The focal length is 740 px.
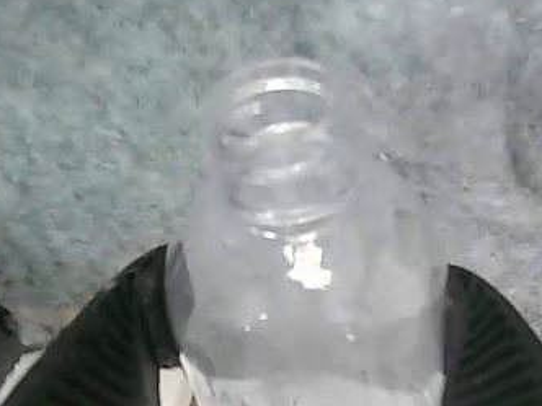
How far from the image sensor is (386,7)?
0.543 feet

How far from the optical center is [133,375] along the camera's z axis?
4.20 inches

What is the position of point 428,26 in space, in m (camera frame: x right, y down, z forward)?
(0.036, -0.041, 0.167)

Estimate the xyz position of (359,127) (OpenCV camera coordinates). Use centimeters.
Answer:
(2.3, -1.9, 18.6)

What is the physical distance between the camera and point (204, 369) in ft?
0.415

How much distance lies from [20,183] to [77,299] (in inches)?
1.82

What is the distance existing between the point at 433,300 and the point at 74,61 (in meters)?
0.111

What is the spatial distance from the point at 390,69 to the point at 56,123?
89 mm

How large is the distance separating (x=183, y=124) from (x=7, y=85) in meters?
0.046

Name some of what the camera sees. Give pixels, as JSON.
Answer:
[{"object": "uncapped bottle", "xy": [284, 168]}]

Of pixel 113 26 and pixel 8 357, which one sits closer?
pixel 113 26

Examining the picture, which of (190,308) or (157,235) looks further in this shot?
(157,235)

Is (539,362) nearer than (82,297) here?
Yes

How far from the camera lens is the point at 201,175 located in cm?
20.2

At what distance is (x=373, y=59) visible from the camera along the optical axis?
174mm

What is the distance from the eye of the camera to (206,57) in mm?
179

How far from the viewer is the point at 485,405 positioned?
0.096 meters

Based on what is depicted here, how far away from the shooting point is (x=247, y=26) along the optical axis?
17.3 cm
